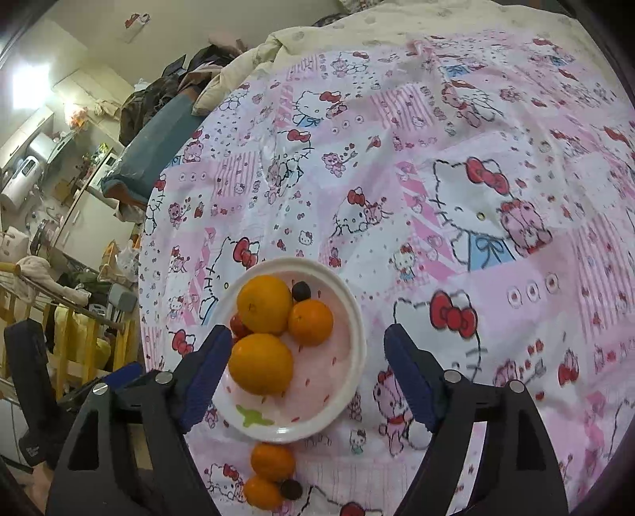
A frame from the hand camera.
> What's the camera's distance to the plate at pixel (353,357)? Measure in cm.
Close to 19.7 cm.
> What's the distance from my viewpoint to the tomatoes at pixel (239,326)? Measure in cm.
Close to 26.2 cm.
> Depth estimate for the surface at (443,77), please. Measure in cm.
About 23.6 cm.
> Not the pixel distance, the real one: how far is the tomatoes at pixel (239,326) from the surface at (389,217)? Measure in cm.
Around 20.3 cm.
> Tell me how far into the scene the oranges at pixel (264,303) sits, measured from the camera. Measure in cm.
About 23.0 cm.
> From the surface at (146,284), how far is the plate at pixel (353,357)? Measure in cm.
approx 40.9 cm
> what is distance between the oranges at pixel (264,303) and the surface at (474,329)
Measure in cm.
I'd say 18.7 cm.
> If I'm looking through this camera, how far away is the surface at (146,284)? Measure in cm.
Roughly 40.2 cm from the viewpoint.
